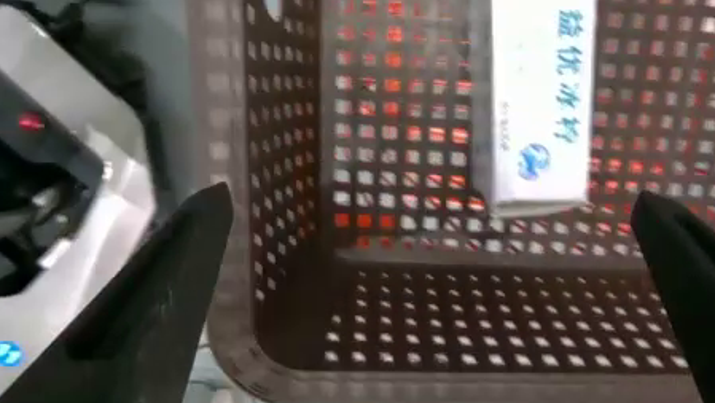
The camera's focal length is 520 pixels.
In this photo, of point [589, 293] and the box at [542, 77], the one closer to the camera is the box at [542, 77].
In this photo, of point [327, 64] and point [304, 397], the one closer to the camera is point [304, 397].
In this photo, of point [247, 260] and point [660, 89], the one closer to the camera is point [247, 260].
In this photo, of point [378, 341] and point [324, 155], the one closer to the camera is point [378, 341].
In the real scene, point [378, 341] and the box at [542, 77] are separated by 12.2 cm, point to point.
